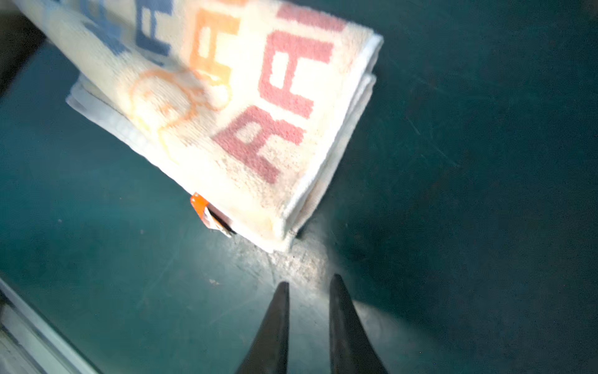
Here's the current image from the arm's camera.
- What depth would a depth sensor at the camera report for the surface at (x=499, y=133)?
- Estimated at 10.4 centimeters.
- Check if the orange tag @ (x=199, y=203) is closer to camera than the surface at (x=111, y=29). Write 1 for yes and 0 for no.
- 1
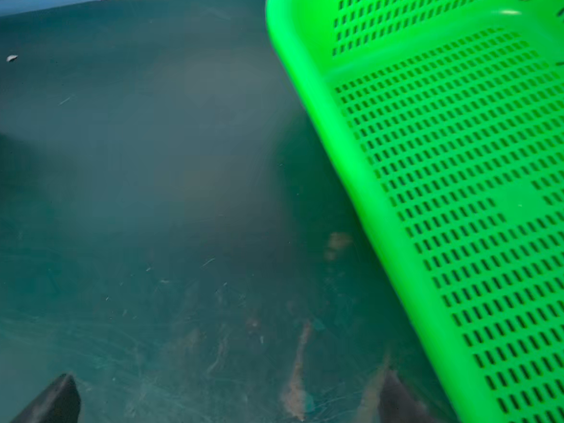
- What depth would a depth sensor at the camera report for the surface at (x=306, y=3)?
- Estimated at 23.3 centimeters.
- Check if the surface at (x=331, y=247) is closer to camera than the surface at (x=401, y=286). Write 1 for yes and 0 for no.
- 0
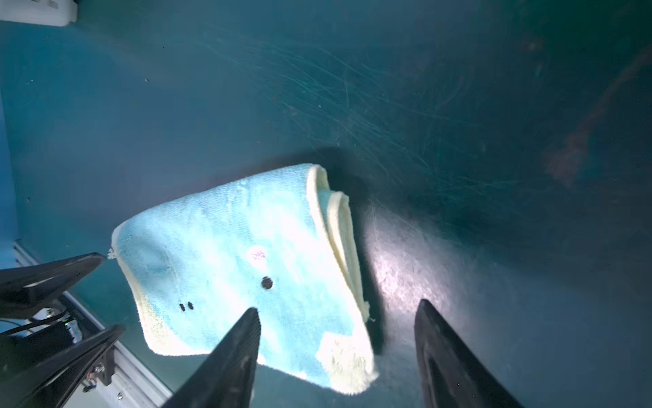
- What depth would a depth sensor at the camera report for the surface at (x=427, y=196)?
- Estimated at 12.9 centimeters.
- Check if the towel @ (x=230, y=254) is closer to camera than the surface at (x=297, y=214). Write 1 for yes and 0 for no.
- 0
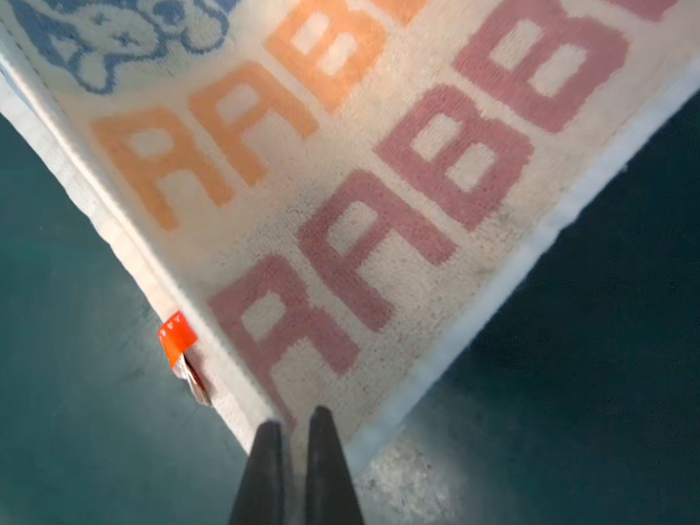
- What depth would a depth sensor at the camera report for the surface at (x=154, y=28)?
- Estimated at 14.5 centimeters.
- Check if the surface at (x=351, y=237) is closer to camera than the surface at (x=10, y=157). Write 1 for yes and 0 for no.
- 1
